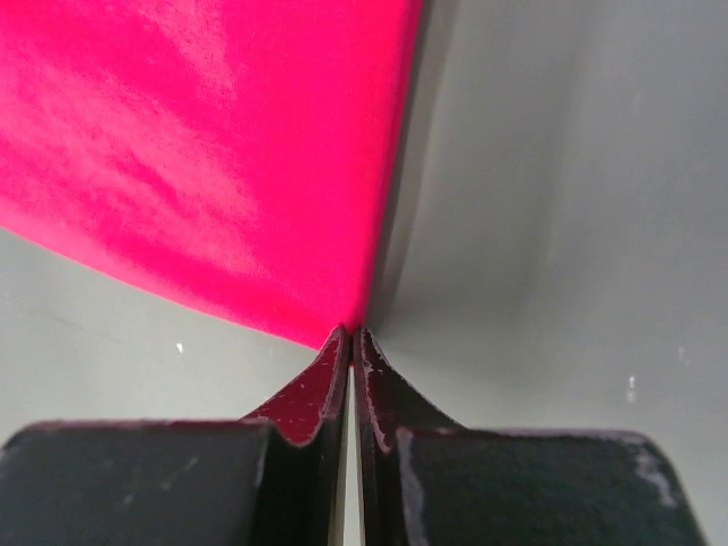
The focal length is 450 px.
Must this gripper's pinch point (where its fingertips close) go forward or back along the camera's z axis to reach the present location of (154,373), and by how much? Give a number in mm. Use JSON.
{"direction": "forward", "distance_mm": 60}

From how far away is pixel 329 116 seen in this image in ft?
0.394

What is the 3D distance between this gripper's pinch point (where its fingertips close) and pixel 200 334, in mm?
73

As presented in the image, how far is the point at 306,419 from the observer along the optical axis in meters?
0.078

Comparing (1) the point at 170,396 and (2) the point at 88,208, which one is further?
(1) the point at 170,396

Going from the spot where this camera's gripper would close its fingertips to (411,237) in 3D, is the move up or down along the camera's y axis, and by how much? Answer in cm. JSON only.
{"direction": "up", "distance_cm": 3.2}

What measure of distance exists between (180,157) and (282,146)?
0.122 feet

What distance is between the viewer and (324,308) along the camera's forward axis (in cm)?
14.8

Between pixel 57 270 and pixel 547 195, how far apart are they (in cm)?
20.7

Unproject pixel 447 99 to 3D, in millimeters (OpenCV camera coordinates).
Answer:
(21, -44, 111)

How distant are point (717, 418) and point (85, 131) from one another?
211mm

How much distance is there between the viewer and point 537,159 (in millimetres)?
109

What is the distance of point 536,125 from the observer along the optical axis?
0.106m

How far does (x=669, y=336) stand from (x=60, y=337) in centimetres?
26.0

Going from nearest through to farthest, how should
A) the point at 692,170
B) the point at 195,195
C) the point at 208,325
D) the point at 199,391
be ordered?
the point at 692,170, the point at 195,195, the point at 208,325, the point at 199,391

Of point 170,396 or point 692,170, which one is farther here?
point 170,396

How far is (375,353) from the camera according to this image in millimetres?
121

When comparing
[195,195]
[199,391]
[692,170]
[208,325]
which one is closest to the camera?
[692,170]

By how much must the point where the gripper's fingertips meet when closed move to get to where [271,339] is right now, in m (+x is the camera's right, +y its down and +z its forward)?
(-0.032, 0.004, 0.021)

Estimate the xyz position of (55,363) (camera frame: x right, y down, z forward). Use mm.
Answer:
(-168, 47, 239)

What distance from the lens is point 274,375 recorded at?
0.586 feet

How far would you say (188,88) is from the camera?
129mm

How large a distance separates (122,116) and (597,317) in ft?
0.510

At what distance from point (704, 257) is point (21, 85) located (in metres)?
0.210

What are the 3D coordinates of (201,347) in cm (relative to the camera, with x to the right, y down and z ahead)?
(-6.8, 3.0, 18.7)

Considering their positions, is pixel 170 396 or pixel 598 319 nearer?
pixel 598 319

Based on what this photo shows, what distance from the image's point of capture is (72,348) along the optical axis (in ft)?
0.743
